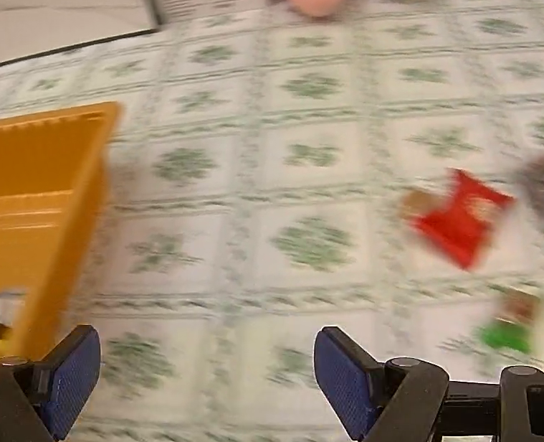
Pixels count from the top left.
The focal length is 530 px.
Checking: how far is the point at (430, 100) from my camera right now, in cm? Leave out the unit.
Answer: 42.6
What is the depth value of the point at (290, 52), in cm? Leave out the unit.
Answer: 51.4
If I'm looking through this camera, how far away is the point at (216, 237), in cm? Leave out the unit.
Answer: 36.4
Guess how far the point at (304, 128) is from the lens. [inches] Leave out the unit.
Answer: 16.9
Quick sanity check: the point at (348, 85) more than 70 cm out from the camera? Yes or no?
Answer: No.
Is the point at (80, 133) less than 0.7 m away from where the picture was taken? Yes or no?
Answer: Yes.
